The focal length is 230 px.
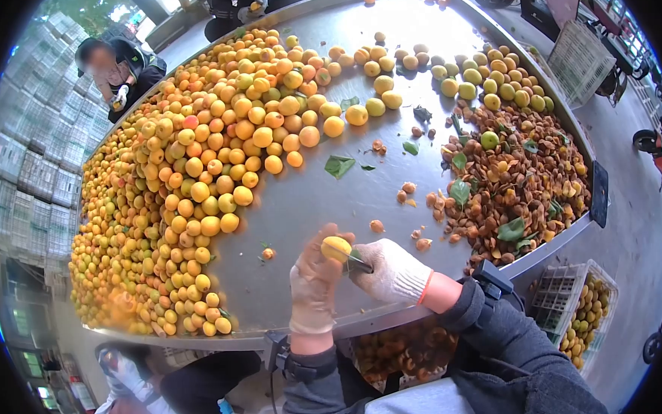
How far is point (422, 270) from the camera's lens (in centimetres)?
27.8

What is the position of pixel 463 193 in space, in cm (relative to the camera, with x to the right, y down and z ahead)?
(25.4, -2.5, 39.2)

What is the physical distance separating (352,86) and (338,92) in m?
0.04

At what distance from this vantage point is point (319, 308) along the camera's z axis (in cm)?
26.4

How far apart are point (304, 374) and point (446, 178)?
0.43 meters

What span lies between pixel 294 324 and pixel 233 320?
26.8 centimetres

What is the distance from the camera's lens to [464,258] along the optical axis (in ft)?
1.24

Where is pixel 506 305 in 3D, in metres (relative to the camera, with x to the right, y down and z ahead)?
(0.257, 0.145, 0.247)

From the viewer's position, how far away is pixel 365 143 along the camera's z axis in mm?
481

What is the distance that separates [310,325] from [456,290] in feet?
0.65

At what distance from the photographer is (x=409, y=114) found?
0.48 meters

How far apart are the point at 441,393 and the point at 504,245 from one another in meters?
0.28

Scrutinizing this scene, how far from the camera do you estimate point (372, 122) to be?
1.609 ft

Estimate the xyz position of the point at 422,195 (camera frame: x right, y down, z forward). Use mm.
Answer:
(177, -22, 424)

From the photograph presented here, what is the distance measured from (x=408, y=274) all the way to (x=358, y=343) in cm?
47.2

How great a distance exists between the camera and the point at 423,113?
1.516 feet

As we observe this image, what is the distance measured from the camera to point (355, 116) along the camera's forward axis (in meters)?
0.46

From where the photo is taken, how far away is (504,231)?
0.34 m
